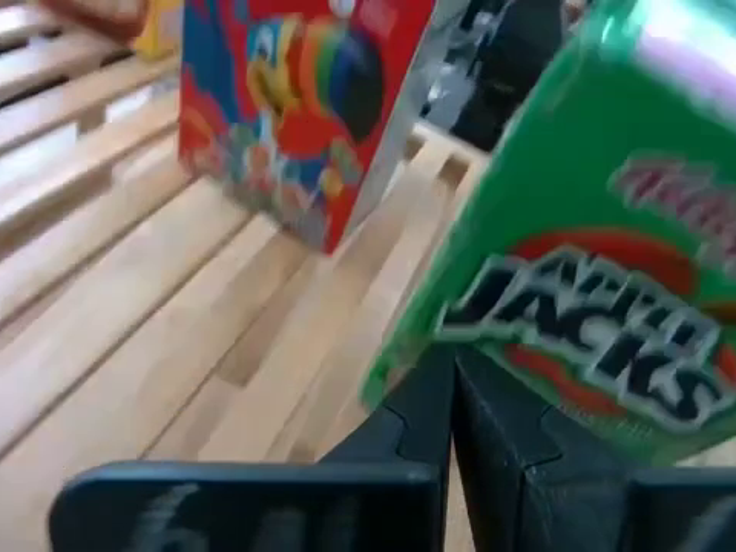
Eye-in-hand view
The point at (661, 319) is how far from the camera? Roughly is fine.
9 cm.

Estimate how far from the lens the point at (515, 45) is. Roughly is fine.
49 cm.

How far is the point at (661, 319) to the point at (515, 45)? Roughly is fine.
47 cm.

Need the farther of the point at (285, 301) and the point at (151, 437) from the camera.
The point at (285, 301).

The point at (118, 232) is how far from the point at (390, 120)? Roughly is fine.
10 cm.

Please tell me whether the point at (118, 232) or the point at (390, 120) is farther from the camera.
The point at (118, 232).

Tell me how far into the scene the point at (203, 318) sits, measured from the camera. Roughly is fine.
16 cm.

